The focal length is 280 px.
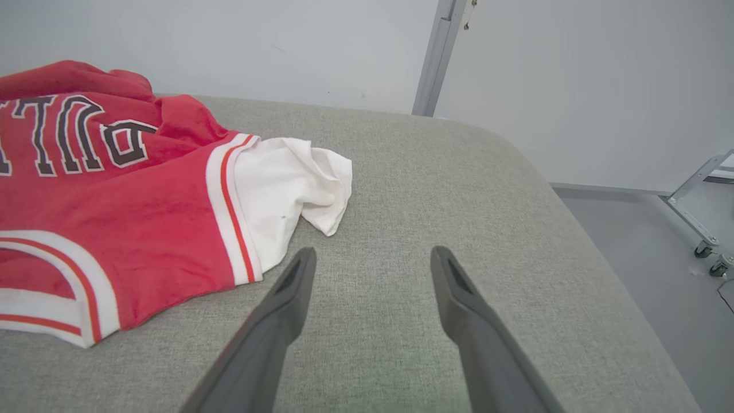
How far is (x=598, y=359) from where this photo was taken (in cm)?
19.1

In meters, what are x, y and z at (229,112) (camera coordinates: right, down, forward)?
(-0.160, -0.109, 0.331)

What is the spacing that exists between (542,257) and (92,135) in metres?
0.37

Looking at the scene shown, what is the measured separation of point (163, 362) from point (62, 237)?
0.337 ft

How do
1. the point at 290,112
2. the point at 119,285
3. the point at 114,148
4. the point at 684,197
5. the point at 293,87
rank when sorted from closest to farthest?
1. the point at 119,285
2. the point at 114,148
3. the point at 290,112
4. the point at 293,87
5. the point at 684,197

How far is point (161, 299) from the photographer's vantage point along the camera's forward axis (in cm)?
16.1

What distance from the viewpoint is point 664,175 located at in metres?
0.94

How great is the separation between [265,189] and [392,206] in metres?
0.11

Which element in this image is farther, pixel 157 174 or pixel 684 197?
pixel 684 197

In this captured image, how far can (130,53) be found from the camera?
440mm

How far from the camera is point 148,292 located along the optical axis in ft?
0.53

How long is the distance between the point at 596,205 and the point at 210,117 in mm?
1232

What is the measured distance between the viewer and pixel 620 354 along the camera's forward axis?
197 mm

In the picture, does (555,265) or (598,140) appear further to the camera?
(598,140)

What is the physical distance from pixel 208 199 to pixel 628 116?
1013mm

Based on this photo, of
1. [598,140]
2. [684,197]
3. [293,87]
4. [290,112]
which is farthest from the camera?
[684,197]

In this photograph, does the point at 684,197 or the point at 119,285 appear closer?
the point at 119,285

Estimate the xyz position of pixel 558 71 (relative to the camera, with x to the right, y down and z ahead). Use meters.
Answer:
(0.432, -0.301, 0.625)

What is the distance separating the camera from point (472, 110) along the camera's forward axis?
660mm

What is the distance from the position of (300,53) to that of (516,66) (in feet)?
1.49

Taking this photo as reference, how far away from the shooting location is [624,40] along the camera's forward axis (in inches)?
23.52

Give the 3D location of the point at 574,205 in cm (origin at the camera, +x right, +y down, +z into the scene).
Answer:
(73.3, -0.2, 98.3)

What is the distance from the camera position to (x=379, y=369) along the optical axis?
163 millimetres
